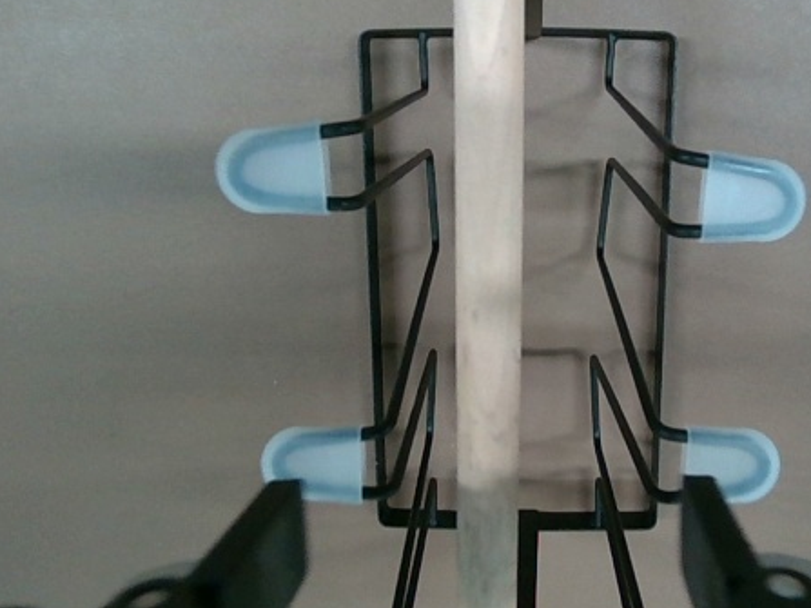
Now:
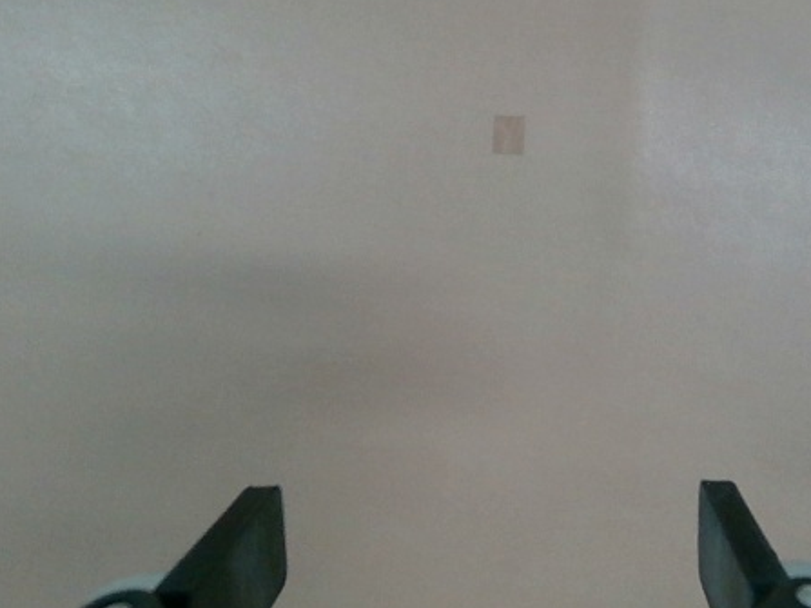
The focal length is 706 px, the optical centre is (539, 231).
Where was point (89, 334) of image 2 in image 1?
out of view
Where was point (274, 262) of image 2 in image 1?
[117, 235]
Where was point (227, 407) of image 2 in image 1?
[90, 473]
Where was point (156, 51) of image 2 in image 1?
out of view
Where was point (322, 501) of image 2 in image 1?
hidden
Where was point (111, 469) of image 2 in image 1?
out of view
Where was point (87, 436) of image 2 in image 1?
out of view
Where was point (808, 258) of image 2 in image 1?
out of view
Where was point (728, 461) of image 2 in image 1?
out of view
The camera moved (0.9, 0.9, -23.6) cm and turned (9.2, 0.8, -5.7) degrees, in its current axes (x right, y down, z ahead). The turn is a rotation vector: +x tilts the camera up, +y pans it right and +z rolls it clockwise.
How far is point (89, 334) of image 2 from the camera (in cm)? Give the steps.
In image 1: out of view, so can't triangulate
Depth ≈ 54.8 cm
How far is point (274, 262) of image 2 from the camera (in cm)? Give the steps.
In image 1: (117, 235)
Lens distortion: small
Without the rotation = (117, 235) rotated by (-9.2, -0.8, 5.7) degrees = (96, 306)
Shift in x = 96 - 274 = -178 px
Pixels from centre = 96 - 539 = -443 px
Depth = (focal length · move right - pixels from centre · move ahead) / shift = (706 · 0.9 - (-443) · (-23.6)) / (-178) = (635.4 - 10454.8) / (-178) = -9819.4 / (-178) = 55.2 cm
